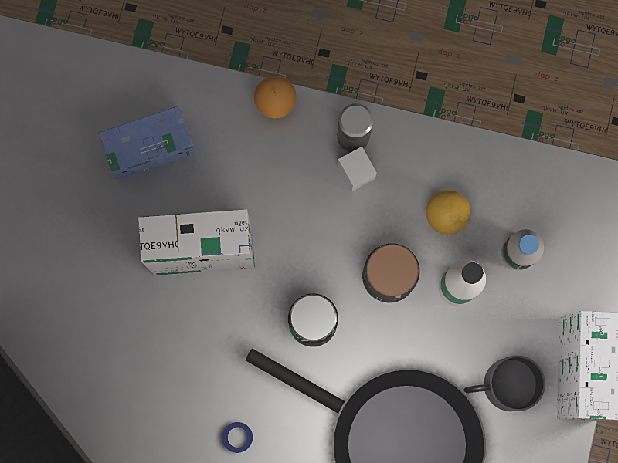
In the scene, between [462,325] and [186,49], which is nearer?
[462,325]

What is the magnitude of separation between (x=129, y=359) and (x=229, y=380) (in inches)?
6.45

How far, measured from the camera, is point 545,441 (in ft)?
7.610

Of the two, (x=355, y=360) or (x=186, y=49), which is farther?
(x=186, y=49)

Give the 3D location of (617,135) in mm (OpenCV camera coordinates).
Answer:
(675, -210, 3204)

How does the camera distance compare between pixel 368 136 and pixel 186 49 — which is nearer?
pixel 368 136

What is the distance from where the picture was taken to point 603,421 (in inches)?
122.94

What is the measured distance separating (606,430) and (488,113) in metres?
0.729

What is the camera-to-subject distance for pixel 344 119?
2.251 m

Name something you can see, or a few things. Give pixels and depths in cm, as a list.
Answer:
- box [196, 242]: 214.3 cm
- block [357, 169]: 231.4 cm

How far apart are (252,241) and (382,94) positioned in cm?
94.8

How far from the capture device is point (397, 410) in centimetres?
232.2

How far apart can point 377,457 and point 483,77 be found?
117.8cm

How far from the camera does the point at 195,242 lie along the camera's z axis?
2.143 m

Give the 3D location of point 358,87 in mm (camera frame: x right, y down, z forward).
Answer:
(110, -317, 3218)

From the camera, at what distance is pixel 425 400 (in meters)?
2.324

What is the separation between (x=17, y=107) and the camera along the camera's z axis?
2389 millimetres

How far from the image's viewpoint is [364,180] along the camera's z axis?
2.319 metres
